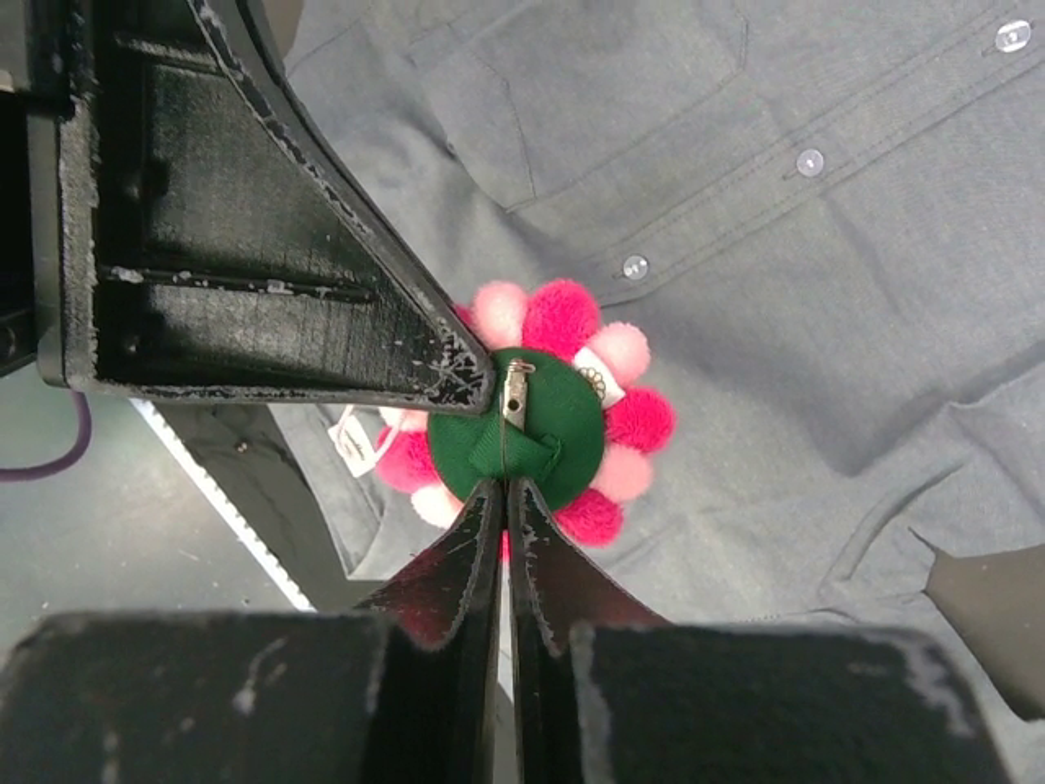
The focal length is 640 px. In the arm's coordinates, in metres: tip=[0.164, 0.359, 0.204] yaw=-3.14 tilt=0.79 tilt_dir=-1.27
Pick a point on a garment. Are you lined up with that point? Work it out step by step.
Garment: pixel (795, 188)
Going straight down, the gripper lands at: (613, 394)
Gap right in the picture ≈ 0.081 m
Gap up in the picture ≈ 0.098 m
Picture right, in the arm's axes = (cos(yaw), sin(yaw)) = (cos(-3.14), sin(-3.14)) = (-1.000, -0.002)
Picture up, in the arm's axes = (-sin(yaw), cos(yaw)) = (0.002, -1.000)
Move = gap right · picture right + gap up · picture up = 0.081 · (-1.000, -0.002) + 0.098 · (0.002, -1.000) = (-0.081, -0.098) m
New position = tip + move = (0.164, 0.359) + (-0.081, -0.098) = (0.083, 0.261) m
Distance to move = √((-0.081)² + (-0.098)²) = 0.127 m
Lined up (within 0.02 m)? 0.127 ≥ 0.02, so no
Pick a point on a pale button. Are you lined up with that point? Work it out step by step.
Pale button: pixel (1014, 36)
Going straight down, the gripper lands at: (613, 394)
Gap right in the picture ≈ 0.159 m
Gap up in the picture ≈ 0.154 m
Picture right, in the arm's axes = (cos(yaw), sin(yaw)) = (cos(-3.14), sin(-3.14)) = (-1.000, -0.002)
Picture up, in the arm's axes = (-sin(yaw), cos(yaw)) = (0.002, -1.000)
Move = gap right · picture right + gap up · picture up = 0.159 · (-1.000, -0.002) + 0.154 · (0.002, -1.000) = (-0.159, -0.154) m
New position = tip + move = (0.164, 0.359) + (-0.159, -0.154) = (0.005, 0.205) m
Distance to move = √((-0.159)² + (-0.154)²) = 0.221 m
Lined up (within 0.02 m)? 0.221 ≥ 0.02, so no
